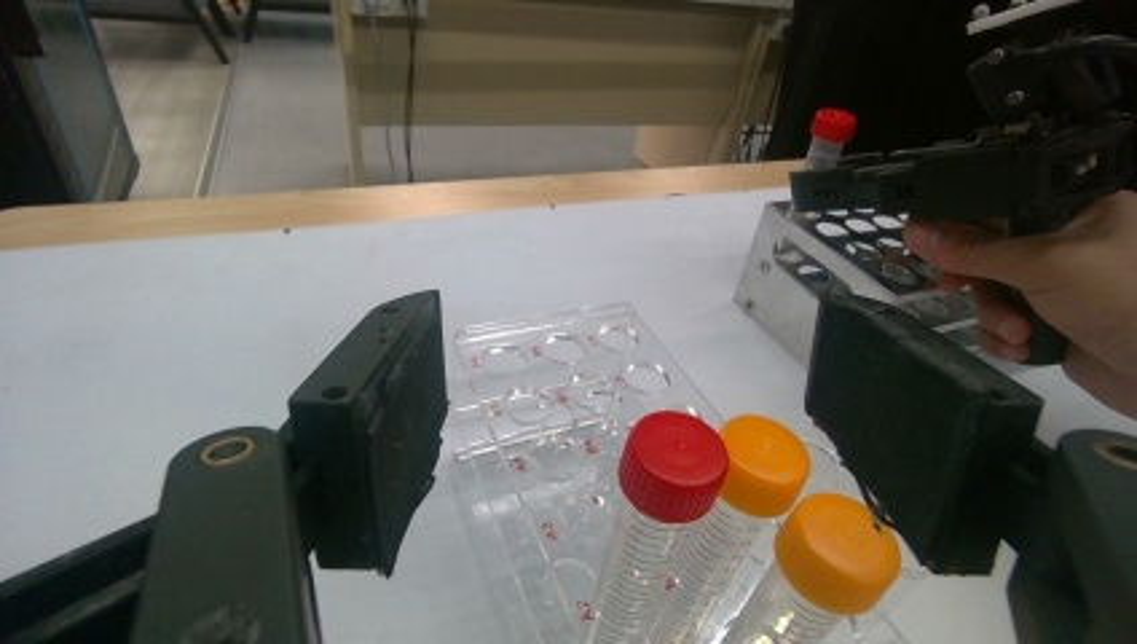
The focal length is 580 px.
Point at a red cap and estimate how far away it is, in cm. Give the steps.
Pixel: (674, 462)
Edges: (649, 516), (697, 420)
Size in pixels = √((697 - 649)² + (516 - 420)²) = 107 px
Actual size ≈ 2.2 cm
Depth = focal length × actual size / size in pixels = 580 × 2.2 / 107 = 11.9 cm
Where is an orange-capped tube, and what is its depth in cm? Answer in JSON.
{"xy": [829, 575], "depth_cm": 10.6}
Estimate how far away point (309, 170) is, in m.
2.032
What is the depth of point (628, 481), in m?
0.116
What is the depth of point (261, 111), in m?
2.424
